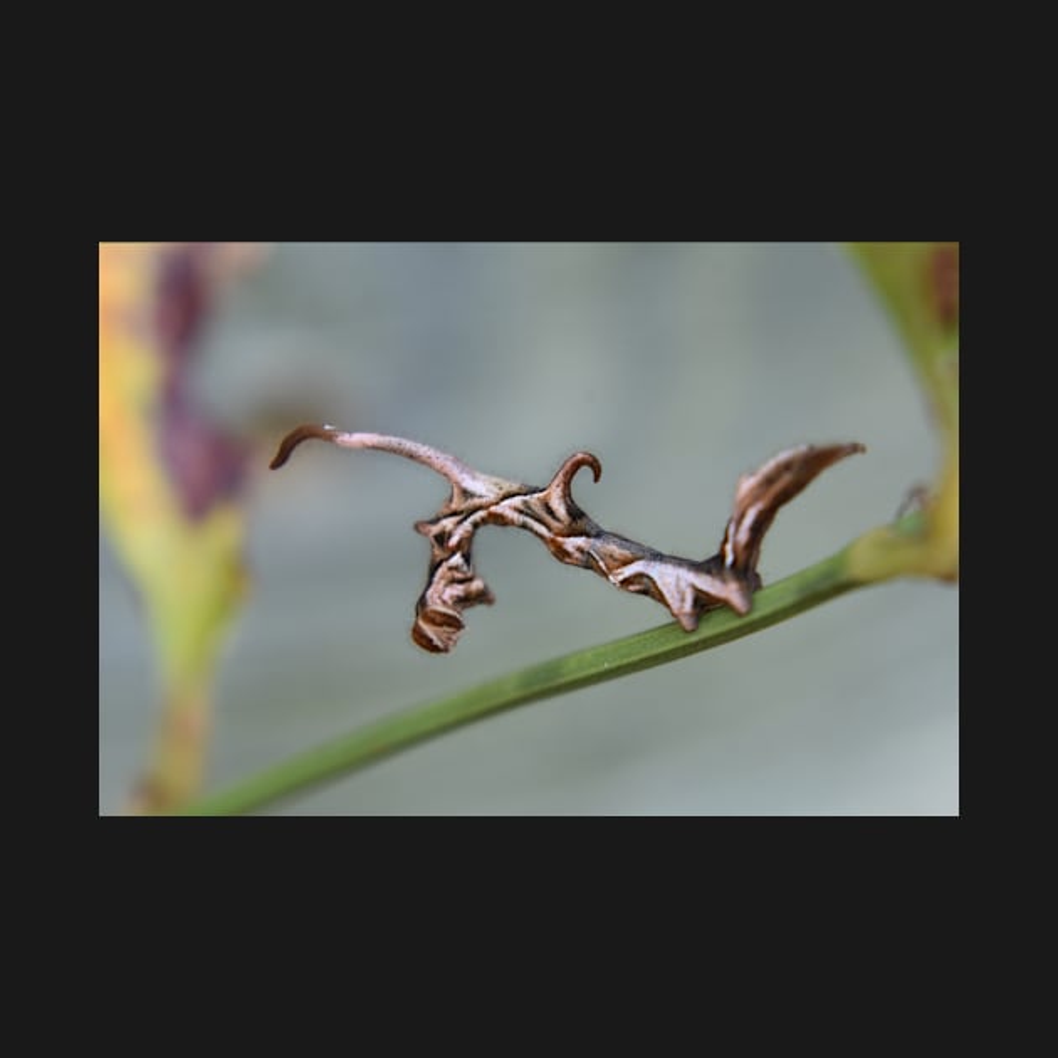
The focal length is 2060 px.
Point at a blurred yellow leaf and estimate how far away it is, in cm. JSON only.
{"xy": [170, 481], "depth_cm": 11.5}
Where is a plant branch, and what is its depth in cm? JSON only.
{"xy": [538, 684], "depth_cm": 7.6}
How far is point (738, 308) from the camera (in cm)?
13.5
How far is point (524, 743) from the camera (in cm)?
13.6
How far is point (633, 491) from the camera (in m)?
0.133
